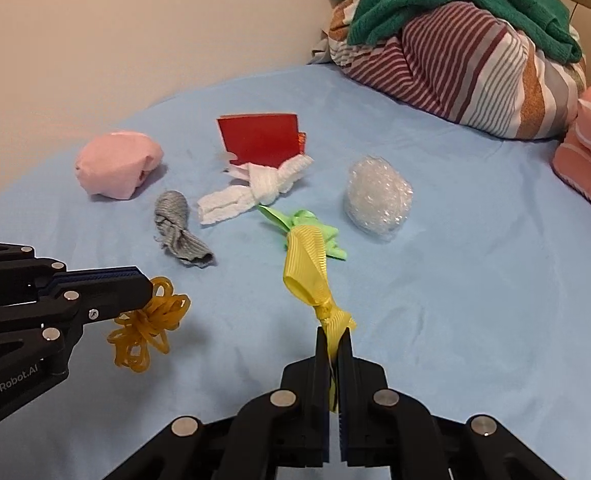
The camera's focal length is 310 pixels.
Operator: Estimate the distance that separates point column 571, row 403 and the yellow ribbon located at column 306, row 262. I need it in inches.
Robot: Straight line: 10.1 in.
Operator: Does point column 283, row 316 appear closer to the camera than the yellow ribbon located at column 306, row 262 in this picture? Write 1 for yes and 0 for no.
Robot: 0
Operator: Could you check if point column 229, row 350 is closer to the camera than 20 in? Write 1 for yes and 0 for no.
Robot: 1
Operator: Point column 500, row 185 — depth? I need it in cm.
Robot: Estimated at 35.2 cm.
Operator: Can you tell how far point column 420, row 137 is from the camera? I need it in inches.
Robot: Close to 17.2 in.
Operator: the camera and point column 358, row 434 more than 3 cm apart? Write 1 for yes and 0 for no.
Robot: 1
